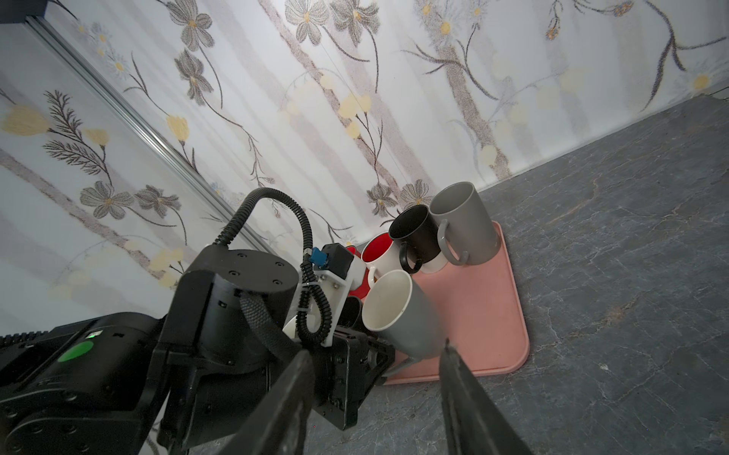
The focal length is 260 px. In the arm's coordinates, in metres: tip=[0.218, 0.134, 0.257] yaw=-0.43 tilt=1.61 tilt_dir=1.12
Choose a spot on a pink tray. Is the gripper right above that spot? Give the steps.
Pink tray: at (472, 292)
Where the gripper would land: below the image
Offset right in the image ≈ 0.018 m
Offset up in the image ≈ 0.258 m
Image right, in the arm's axes = (cos(yaw), sin(yaw)) = (cos(-0.43), sin(-0.43)) = (0.909, -0.417)
Image up, in the arm's axes = (-sin(yaw), cos(yaw)) = (0.417, 0.909)
Move = offset right × image right + offset up × image up = 0.018 × (0.909, -0.417) + 0.258 × (0.417, 0.909) = (0.124, 0.227) m
Goal = tip + move = (0.218, 0.134) + (0.124, 0.227) = (0.342, 0.361) m
Length of the move = √(0.124² + 0.227²) = 0.259 m
Lined up (within 0.02 m)? 0.259 ≥ 0.02, so no
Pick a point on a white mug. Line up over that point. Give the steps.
White mug: at (418, 337)
Where the gripper would land: below the image
Offset right in the image ≈ -0.057 m
Offset up in the image ≈ 0.169 m
Image right, in the arm's axes = (cos(yaw), sin(yaw)) = (cos(-0.43), sin(-0.43)) = (0.909, -0.417)
Image up, in the arm's axes = (-sin(yaw), cos(yaw)) = (0.417, 0.909)
Move = offset right × image right + offset up × image up = -0.057 × (0.909, -0.417) + 0.169 × (0.417, 0.909) = (0.019, 0.177) m
Goal = tip + move = (0.218, 0.134) + (0.019, 0.177) = (0.237, 0.311) m
Length of the move = √(0.019² + 0.177²) = 0.178 m
Lined up before the move (within 0.02 m)? 0.178 ≥ 0.02, so no
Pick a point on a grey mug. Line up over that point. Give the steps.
Grey mug: at (461, 214)
Where the gripper would land: below the image
Offset right in the image ≈ 0.068 m
Offset up in the image ≈ 0.294 m
Image right, in the arm's axes = (cos(yaw), sin(yaw)) = (cos(-0.43), sin(-0.43)) = (0.909, -0.417)
Image up, in the arm's axes = (-sin(yaw), cos(yaw)) = (0.417, 0.909)
Move = offset right × image right + offset up × image up = 0.068 × (0.909, -0.417) + 0.294 × (0.417, 0.909) = (0.184, 0.239) m
Goal = tip + move = (0.218, 0.134) + (0.184, 0.239) = (0.402, 0.373) m
Length of the move = √(0.184² + 0.239²) = 0.302 m
Lined up before the move (within 0.02 m)? 0.302 ≥ 0.02, so no
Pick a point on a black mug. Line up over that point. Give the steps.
Black mug: at (411, 239)
Where the gripper would land: below the image
Offset right in the image ≈ -0.023 m
Offset up in the image ≈ 0.327 m
Image right, in the arm's axes = (cos(yaw), sin(yaw)) = (cos(-0.43), sin(-0.43)) = (0.909, -0.417)
Image up, in the arm's axes = (-sin(yaw), cos(yaw)) = (0.417, 0.909)
Move = offset right × image right + offset up × image up = -0.023 × (0.909, -0.417) + 0.327 × (0.417, 0.909) = (0.115, 0.307) m
Goal = tip + move = (0.218, 0.134) + (0.115, 0.307) = (0.333, 0.441) m
Length of the move = √(0.115² + 0.307²) = 0.328 m
Lined up before the move (within 0.02 m)? 0.328 ≥ 0.02, so no
